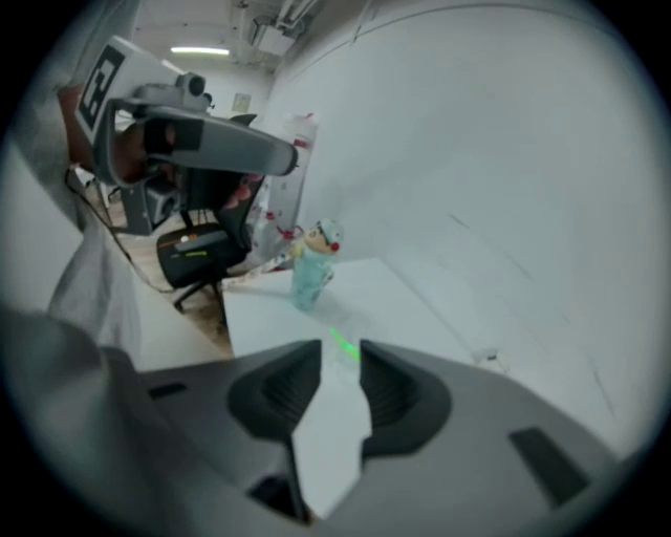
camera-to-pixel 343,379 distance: 279 millimeters
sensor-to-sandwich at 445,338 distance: not in the image
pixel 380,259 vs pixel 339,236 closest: pixel 339,236
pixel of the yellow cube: not visible
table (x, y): 394,303
